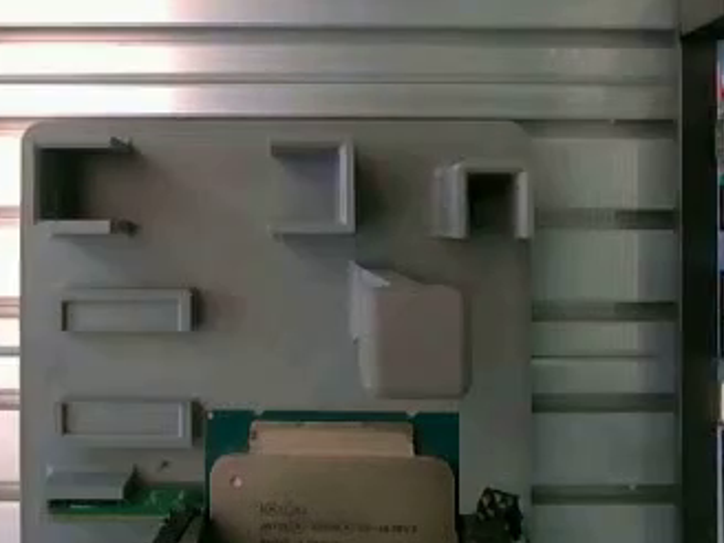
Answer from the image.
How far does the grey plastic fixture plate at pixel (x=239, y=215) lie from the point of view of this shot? 35.3 cm
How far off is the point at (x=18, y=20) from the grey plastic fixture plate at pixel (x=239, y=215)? 12.8 cm
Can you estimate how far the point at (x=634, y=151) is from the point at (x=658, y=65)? 4.0 cm
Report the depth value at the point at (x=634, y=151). 37.6 cm
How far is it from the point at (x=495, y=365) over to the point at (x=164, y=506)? 14.7 cm
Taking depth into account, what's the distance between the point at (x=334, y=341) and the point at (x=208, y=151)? 9.3 cm
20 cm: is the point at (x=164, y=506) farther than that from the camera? yes
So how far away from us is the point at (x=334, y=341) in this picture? 36.5 cm
